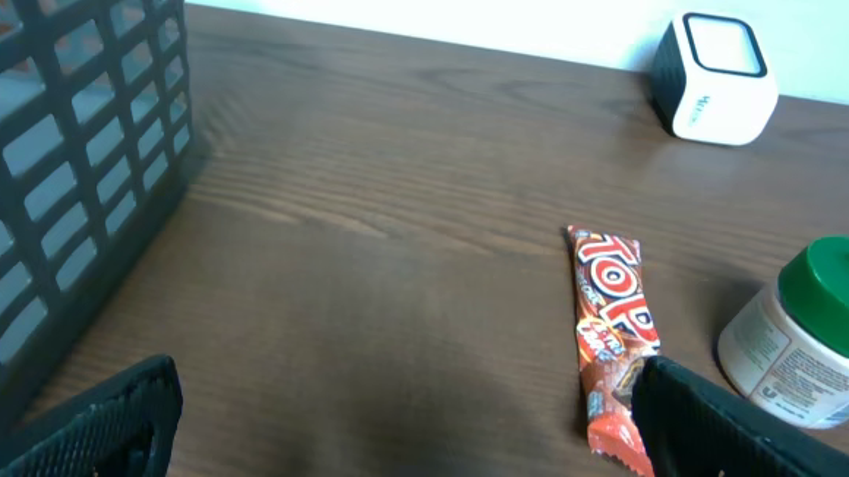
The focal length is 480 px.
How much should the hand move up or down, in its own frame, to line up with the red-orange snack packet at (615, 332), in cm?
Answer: down by 10.7
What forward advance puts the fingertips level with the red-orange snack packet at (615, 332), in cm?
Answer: 14.1
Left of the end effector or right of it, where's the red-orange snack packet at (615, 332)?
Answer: right
